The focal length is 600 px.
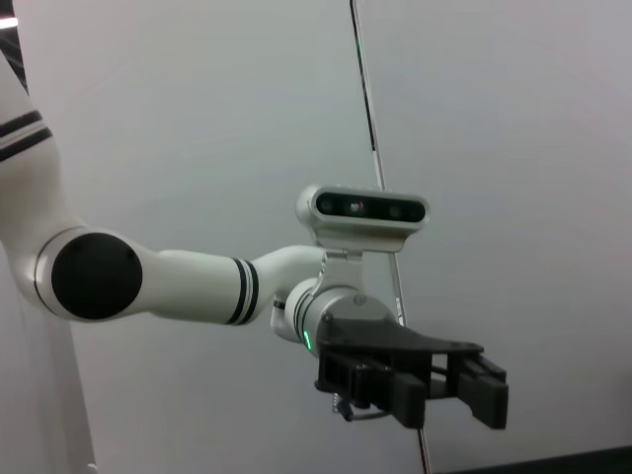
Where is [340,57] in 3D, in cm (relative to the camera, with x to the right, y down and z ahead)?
(2.0, -21.1, 69.6)

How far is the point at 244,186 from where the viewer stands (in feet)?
2.306

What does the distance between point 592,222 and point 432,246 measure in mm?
184

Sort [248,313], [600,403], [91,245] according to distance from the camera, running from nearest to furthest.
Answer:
[91,245] → [248,313] → [600,403]

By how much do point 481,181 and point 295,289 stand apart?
31.0 centimetres

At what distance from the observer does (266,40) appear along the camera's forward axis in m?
0.698

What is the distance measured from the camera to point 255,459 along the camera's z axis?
69.0 cm

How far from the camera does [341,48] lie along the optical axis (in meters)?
0.696

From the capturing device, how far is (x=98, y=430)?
2.280 feet

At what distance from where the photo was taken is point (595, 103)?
2.259 ft

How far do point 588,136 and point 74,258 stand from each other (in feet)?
1.858

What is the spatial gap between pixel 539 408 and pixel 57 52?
2.273 feet

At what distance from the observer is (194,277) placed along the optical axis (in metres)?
0.442

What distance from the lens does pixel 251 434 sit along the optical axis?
2.265ft

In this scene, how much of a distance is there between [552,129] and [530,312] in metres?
0.211

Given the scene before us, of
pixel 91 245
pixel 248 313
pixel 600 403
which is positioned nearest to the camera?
pixel 91 245

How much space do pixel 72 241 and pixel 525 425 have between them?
0.537 m

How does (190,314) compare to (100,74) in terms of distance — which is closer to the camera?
(190,314)

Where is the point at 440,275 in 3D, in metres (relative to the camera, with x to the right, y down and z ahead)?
(0.137, 0.042, 0.693)

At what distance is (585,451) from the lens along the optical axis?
676 millimetres

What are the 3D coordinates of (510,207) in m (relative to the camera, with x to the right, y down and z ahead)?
(0.216, -0.036, 0.691)

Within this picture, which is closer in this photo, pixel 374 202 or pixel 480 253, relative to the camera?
pixel 374 202
